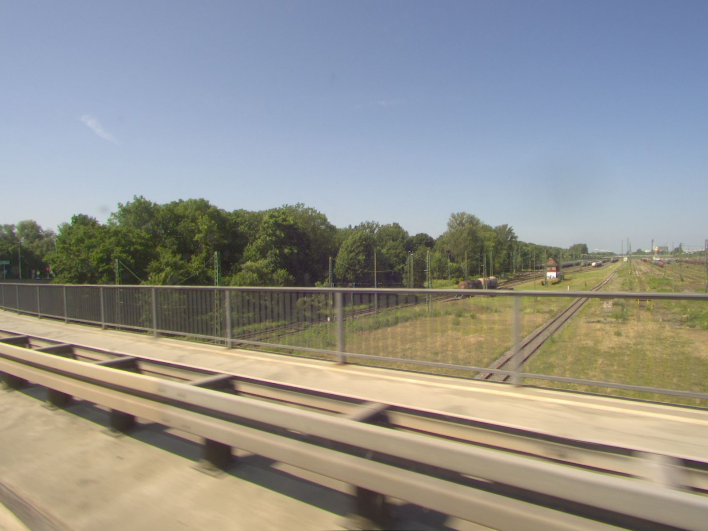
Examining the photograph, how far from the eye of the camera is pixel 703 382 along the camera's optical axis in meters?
32.4

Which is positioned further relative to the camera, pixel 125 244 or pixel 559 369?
pixel 125 244

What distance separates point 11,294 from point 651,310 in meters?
87.8

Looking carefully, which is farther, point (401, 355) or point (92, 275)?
point (92, 275)

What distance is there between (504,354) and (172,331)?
43149 mm

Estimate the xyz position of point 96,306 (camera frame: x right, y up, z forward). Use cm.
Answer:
(-609, -95, 1056)

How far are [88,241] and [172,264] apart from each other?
1285 cm

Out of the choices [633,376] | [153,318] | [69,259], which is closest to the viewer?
[153,318]

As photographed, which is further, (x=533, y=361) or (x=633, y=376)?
(x=533, y=361)

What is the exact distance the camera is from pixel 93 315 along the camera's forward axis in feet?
35.1

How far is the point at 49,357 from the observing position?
3896 mm

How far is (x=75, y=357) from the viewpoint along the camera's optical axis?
4.76m

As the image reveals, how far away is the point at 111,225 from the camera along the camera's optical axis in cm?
7699

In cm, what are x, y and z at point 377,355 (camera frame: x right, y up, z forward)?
(255, -919, 4617)

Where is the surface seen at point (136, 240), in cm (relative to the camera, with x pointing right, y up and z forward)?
(-3749, 411, 7667)

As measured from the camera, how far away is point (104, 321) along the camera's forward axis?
10.2m

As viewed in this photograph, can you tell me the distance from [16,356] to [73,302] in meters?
7.76

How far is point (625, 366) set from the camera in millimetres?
38194

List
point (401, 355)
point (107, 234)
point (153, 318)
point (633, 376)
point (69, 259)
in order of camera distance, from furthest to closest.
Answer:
point (107, 234)
point (69, 259)
point (401, 355)
point (633, 376)
point (153, 318)

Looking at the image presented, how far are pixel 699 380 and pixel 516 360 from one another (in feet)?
49.0

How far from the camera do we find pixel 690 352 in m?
42.8

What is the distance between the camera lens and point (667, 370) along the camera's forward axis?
36415 millimetres

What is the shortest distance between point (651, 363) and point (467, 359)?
54.5 ft
